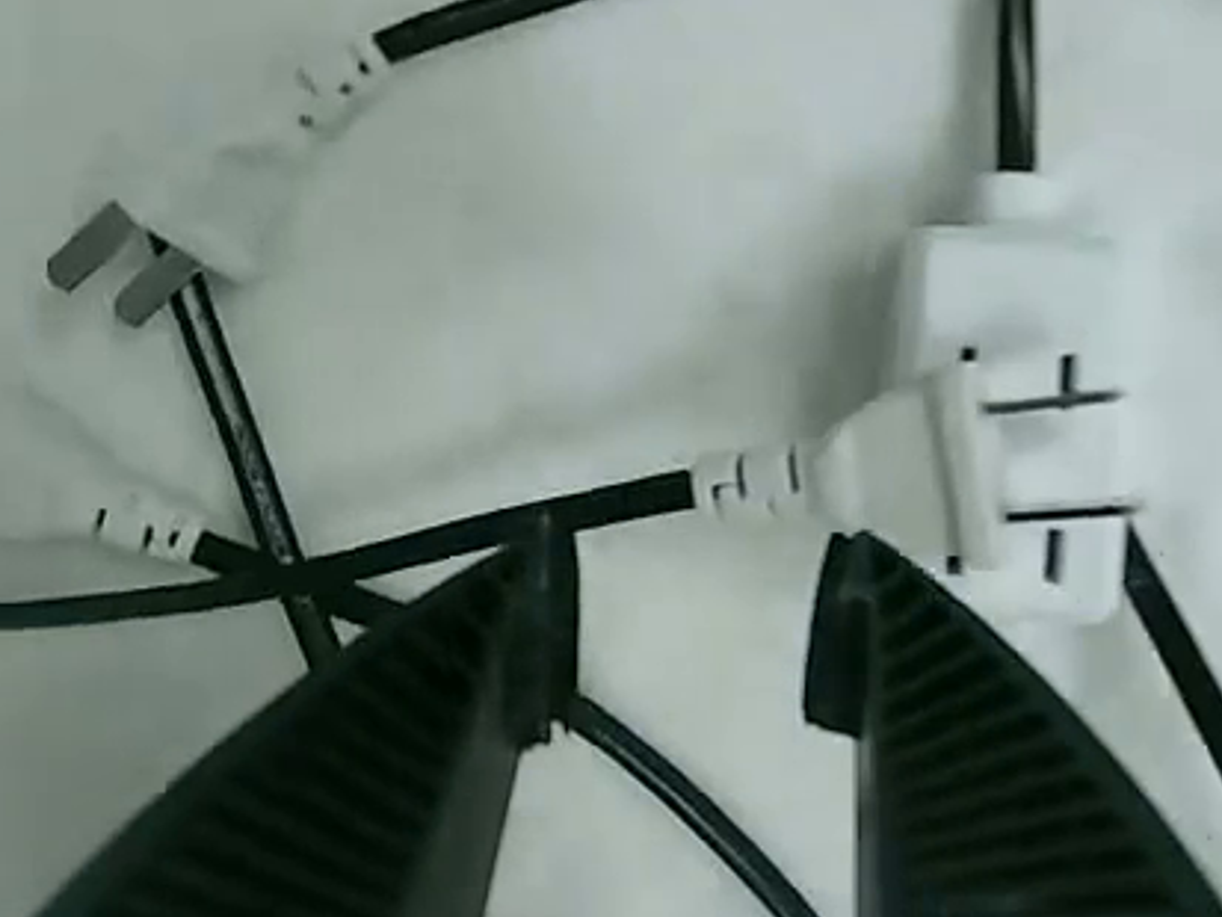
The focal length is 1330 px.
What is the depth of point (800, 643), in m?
0.188
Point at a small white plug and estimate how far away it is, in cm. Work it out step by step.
Location: (10, 474)
Edges: (14, 538), (39, 401)
Size in the image = √((39 − 14)² + (538 − 401)²) = 139 px
True size ≈ 2.0 cm
Distance from the camera = focal length × true size ÷ size in the image = 1330 × 2.0 ÷ 139 = 19.1 cm
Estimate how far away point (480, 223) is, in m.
0.185
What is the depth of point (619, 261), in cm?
18.4
